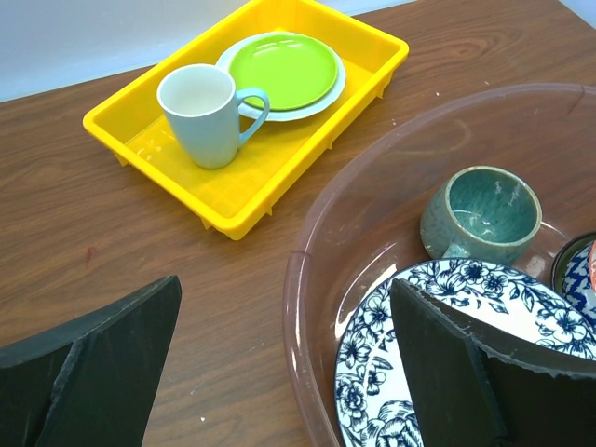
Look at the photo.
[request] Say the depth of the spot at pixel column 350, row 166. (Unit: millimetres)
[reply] 282 millimetres
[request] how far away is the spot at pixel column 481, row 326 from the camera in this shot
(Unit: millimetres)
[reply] 94 millimetres
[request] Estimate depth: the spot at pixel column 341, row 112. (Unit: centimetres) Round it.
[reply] 44 centimetres
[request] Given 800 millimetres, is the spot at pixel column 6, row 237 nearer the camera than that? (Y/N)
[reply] Y
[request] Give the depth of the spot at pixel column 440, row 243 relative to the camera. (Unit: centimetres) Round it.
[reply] 36 centimetres
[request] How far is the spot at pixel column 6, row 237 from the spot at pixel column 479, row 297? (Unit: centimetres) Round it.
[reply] 51 centimetres
